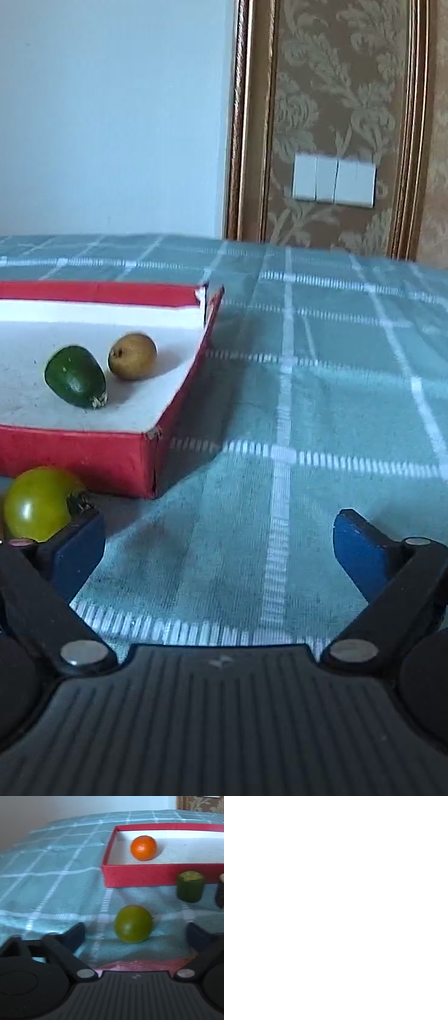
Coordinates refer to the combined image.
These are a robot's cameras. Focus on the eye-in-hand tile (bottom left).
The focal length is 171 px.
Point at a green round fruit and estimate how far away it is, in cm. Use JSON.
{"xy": [133, 926], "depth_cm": 13.6}
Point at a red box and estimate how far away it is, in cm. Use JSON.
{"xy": [152, 877], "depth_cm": 20.8}
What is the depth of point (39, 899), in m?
0.210
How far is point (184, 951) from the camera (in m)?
0.138
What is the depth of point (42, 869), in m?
0.285
